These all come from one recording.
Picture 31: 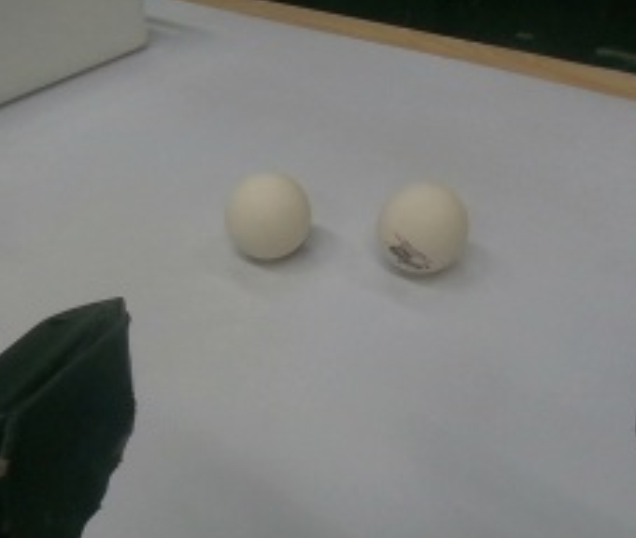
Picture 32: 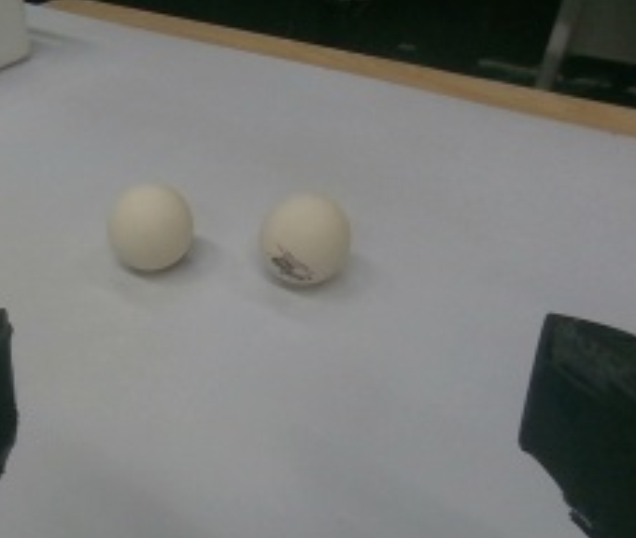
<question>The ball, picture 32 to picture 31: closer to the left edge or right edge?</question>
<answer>right edge</answer>
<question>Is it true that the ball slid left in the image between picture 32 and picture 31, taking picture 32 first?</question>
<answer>no</answer>
